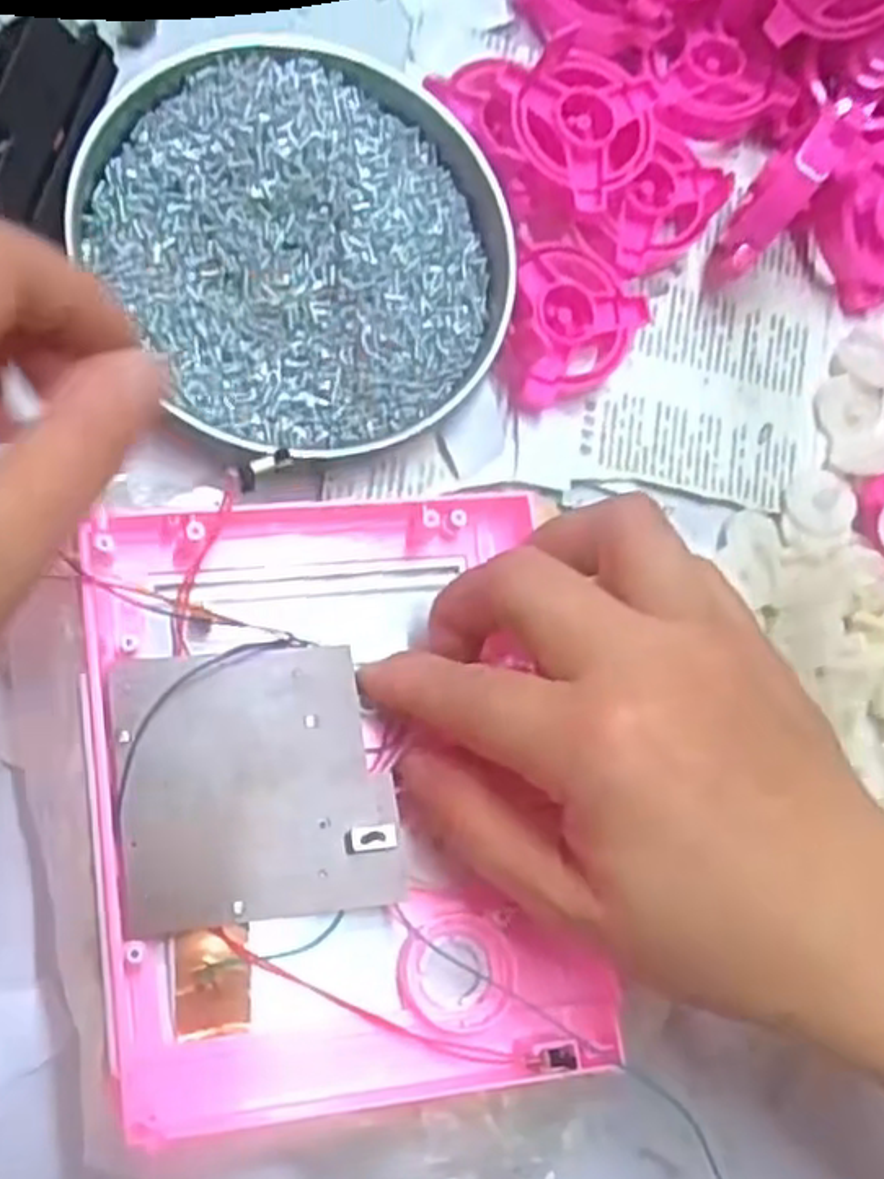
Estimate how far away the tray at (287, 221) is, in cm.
32.8
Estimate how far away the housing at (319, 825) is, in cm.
28.6
